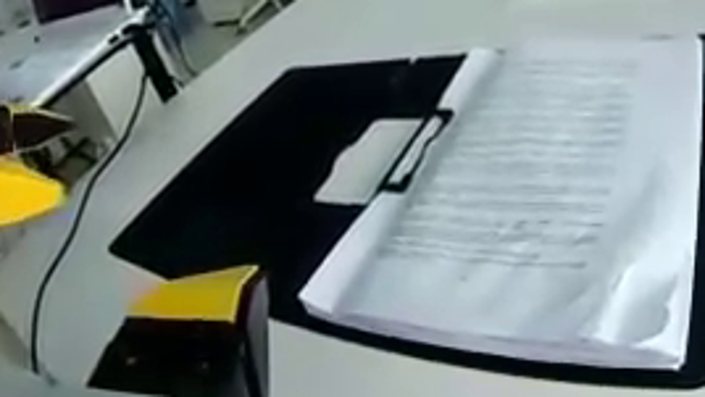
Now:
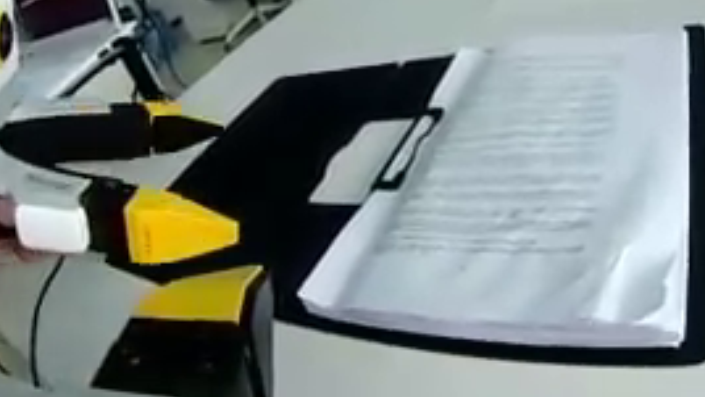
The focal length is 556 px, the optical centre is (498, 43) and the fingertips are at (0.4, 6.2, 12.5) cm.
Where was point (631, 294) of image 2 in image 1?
[633, 315]
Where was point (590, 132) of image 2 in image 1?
[600, 143]
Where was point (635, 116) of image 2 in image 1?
[646, 128]
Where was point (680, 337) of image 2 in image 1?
[680, 361]
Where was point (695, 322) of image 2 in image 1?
[697, 345]
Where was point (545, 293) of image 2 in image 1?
[547, 308]
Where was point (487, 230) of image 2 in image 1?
[491, 240]
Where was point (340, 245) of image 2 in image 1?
[343, 248]
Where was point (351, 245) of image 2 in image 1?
[354, 248]
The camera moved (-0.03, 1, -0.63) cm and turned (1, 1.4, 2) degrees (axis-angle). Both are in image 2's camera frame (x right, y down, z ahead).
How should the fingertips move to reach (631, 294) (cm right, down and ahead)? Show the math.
In image 1: (633, 315)
Lens distortion: too large to triangulate
Estimated depth ≈ 23.3 cm
Right of the camera ≈ 6.1 cm
Down from the camera ≈ 11.6 cm
Offset = (right, down, depth) - fingertips = (6.1, 11.6, 23.3) - (0.4, 6.2, 12.5) = (5.7, 5.4, 10.8) cm
Between the fingers? no
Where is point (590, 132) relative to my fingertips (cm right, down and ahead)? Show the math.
In image 1: (600, 143)
Lens distortion: small
Corrected for the turn = (600, 143) rotated by (-1, -1.4, -2) degrees = (590, 149)
Shift in y = 149 - 132 = 17 px
Pixels from centre = 149 - 43 = 106 px
Depth = (focal length · move down - pixels from centre · move ahead) / shift = (556 · 1 - 106 · (-0.63)) / 17 = (556 - (-66.78)) / 17 = 622.78 / 17 = 36.6 cm
Right of the camera ≈ 6.2 cm
Down from the camera ≈ 6.0 cm
Offset = (right, down, depth) - fingertips = (6.2, 6.0, 36.6) - (0.4, 6.2, 12.5) = (5.8, -0.2, 24.1) cm
Between the fingers? no
